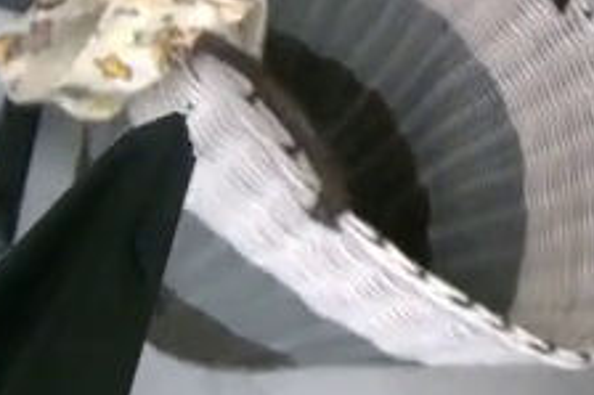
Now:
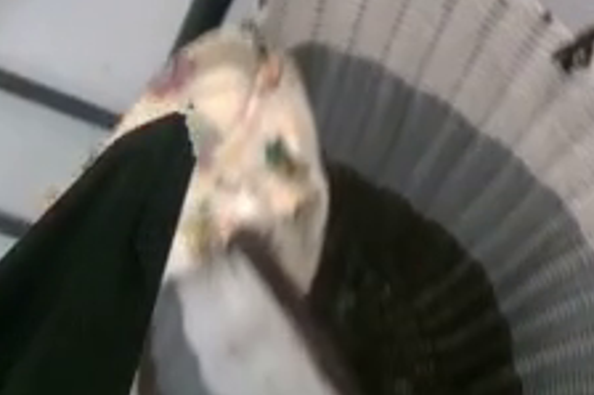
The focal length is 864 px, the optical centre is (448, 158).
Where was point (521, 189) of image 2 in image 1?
[409, 16]
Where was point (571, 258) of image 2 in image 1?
[460, 71]
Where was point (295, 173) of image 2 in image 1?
out of view
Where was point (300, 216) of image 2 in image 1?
[246, 25]
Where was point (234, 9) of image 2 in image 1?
out of view
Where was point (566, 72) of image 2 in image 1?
out of view
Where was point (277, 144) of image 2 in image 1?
out of view
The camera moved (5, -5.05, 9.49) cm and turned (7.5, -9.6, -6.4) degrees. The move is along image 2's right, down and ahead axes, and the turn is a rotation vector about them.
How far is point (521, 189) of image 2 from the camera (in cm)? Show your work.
Same point in image 1: (409, 16)
Lens distortion: small
With the camera's turn undone = (409, 16) rotated by (-7.5, 9.6, 6.4) degrees = (564, 134)
Disparity in y = 134 - 189 = -55 px
Pixels from centre = 134 - 158 = -24 px
Depth = (focal length * move down - pixels from centre * move ahead) / disparity = (864 * (-5.05) - (-24) * 9.49) / (-55) = (-4363.2 - (-227.76)) / (-55) = -4135.44 / (-55) = 75.2 cm
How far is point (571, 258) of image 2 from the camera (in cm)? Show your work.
Same point in image 1: (460, 71)
Lens distortion: small
With the camera's turn undone = (460, 71) rotated by (-7.5, 9.6, 6.4) degrees = (609, 194)
Disparity in y = 194 - 258 = -64 px
Pixels from centre = 194 - 158 = 36 px
Depth = (focal length * move down - pixels from centre * move ahead) / disparity = (864 * (-5.05) - 36 * 9.49) / (-64) = (-4363.2 - 341.64) / (-64) = -4704.84 / (-64) = 73.5 cm
